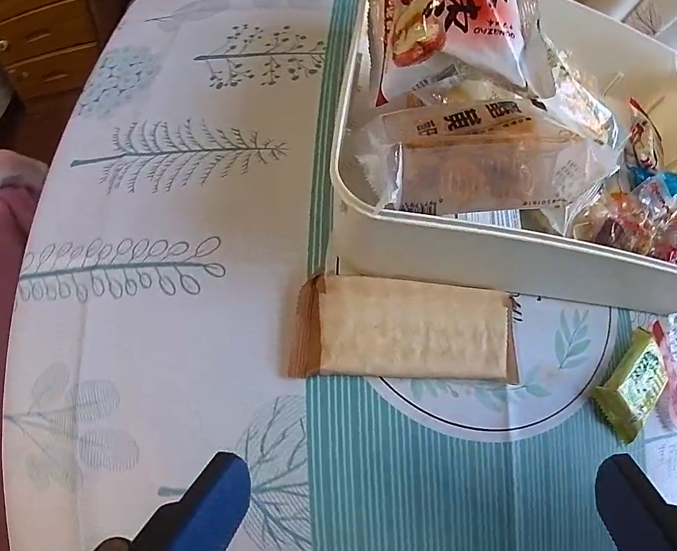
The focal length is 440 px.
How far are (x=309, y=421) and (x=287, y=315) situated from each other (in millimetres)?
61

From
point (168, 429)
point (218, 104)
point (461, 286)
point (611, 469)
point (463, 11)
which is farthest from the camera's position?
point (218, 104)

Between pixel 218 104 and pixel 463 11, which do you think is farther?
pixel 218 104

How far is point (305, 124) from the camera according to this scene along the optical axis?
306mm

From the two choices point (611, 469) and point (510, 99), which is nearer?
point (611, 469)

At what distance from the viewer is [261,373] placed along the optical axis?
0.784 feet

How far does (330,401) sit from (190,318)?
9.4 cm

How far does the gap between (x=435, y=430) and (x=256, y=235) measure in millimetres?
157

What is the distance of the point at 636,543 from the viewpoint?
0.217 feet

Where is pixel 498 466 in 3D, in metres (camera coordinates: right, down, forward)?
(0.092, 0.111, 0.228)

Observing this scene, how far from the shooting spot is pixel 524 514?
218 mm

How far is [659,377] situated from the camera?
0.788 ft

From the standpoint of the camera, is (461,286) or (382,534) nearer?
(382,534)

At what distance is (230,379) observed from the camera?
0.775ft

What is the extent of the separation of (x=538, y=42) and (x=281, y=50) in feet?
0.690

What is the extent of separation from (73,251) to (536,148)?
0.277 m

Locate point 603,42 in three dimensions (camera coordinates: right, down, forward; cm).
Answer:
(22.2, -22.0, 30.6)

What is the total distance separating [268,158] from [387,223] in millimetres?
139

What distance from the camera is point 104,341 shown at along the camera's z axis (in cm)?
23.8

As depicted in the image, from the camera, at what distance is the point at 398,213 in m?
0.182

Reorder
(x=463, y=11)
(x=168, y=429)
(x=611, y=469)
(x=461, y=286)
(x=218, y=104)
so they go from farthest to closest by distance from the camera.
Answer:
(x=218, y=104) > (x=461, y=286) > (x=168, y=429) > (x=463, y=11) > (x=611, y=469)

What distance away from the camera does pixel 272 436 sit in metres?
0.227

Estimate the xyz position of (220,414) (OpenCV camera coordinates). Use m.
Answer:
(-0.067, 0.073, 0.229)
